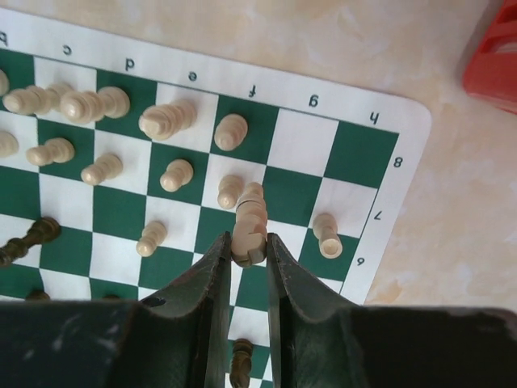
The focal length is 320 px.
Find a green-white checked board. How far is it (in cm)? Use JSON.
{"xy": [329, 147], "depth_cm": 19.7}
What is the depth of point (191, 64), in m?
0.184
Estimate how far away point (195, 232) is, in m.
0.222
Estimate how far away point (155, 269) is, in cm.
23.3
